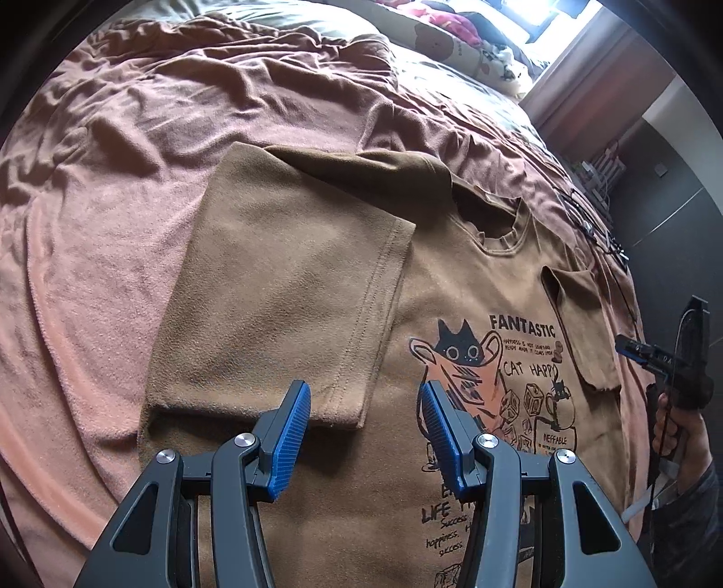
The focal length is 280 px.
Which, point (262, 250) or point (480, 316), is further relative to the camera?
point (480, 316)

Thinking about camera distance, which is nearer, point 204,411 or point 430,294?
point 204,411

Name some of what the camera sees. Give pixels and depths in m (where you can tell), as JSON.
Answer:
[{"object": "pink blanket", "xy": [104, 235]}, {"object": "brown T-shirt", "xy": [452, 289], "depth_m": 0.225}]

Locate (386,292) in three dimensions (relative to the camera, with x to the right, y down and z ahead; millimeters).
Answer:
(17, -15, 196)

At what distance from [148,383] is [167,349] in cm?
2.2

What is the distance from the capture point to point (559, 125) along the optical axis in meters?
0.92

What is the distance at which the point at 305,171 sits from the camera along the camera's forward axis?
8.23 inches

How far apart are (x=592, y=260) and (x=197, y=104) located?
65.3cm

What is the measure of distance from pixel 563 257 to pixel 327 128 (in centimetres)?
37.7

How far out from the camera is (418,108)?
1.088 feet

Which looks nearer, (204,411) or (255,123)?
(204,411)

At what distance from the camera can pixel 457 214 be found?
0.879 ft

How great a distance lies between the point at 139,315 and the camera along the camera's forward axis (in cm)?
12.8

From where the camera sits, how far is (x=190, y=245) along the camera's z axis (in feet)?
0.48

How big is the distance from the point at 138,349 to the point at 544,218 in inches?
20.19

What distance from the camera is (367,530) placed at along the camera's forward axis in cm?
11.8

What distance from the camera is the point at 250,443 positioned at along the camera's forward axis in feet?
0.24

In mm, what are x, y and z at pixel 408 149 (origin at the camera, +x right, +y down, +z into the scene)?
(52, -190, 277)
